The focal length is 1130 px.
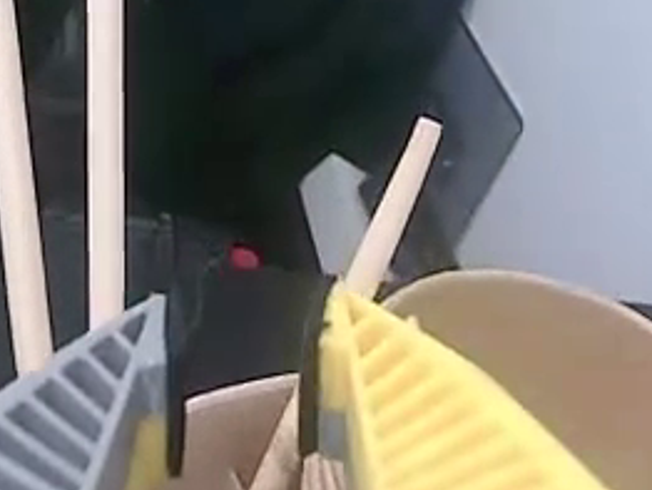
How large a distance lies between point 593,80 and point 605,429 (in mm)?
769

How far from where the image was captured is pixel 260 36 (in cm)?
118.3

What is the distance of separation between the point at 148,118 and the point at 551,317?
1094 millimetres

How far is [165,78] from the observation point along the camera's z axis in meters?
1.244

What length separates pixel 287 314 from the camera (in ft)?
1.454

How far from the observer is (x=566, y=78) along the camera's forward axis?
97.6 centimetres

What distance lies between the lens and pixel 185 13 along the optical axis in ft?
4.051

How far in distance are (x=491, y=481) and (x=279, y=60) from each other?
1109mm

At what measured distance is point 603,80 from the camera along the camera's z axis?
93.7cm

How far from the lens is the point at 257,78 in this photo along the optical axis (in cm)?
119.6

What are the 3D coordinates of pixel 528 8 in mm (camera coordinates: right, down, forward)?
(185, -214, 1016)

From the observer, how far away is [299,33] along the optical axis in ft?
3.837

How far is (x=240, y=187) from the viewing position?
126.8cm

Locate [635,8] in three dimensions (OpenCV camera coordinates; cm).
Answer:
(24.8, -18.9, 89.7)

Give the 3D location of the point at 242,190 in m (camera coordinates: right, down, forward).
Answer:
(-0.094, -0.061, 1.269)
